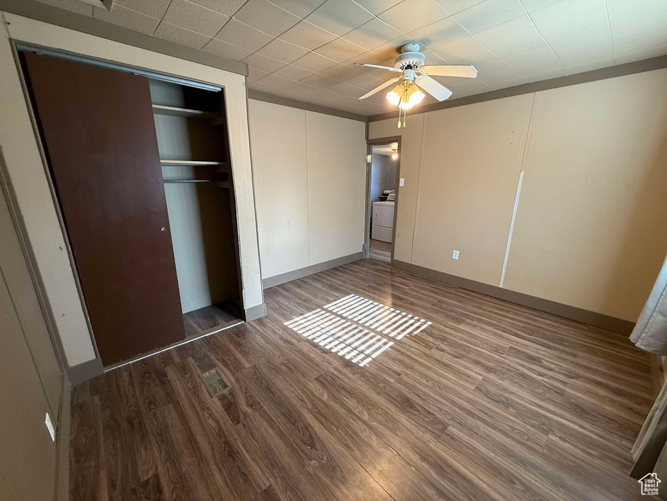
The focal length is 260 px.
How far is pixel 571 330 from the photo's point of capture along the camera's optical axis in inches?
107

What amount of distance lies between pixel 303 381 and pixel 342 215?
3.03 m

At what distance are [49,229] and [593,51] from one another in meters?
4.32

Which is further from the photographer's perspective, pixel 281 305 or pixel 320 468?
pixel 281 305

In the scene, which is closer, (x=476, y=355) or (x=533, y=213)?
(x=476, y=355)

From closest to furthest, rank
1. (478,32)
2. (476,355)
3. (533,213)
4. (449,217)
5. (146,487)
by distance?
(146,487)
(478,32)
(476,355)
(533,213)
(449,217)

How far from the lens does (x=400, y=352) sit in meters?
2.38

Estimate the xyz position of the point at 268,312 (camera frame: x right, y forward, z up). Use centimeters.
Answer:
(-77, 308, -74)

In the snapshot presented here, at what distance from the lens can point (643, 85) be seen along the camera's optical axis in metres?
2.29

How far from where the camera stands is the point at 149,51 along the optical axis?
196cm

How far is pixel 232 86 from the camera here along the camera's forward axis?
2383mm

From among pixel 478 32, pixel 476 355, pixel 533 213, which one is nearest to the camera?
pixel 478 32

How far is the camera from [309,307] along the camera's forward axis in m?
3.21

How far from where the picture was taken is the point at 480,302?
11.0ft

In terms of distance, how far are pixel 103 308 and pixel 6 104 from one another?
143 centimetres

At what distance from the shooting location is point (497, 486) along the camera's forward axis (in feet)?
4.40

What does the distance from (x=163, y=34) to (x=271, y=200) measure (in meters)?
1.94

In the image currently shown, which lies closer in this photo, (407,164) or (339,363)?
(339,363)

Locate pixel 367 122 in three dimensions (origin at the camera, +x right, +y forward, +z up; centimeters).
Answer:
(58, 450, 222)

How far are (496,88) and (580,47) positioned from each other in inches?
39.5

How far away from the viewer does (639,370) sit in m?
2.15

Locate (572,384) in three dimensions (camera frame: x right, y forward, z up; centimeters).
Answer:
(185, 201, -103)

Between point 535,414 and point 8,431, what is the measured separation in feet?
8.83
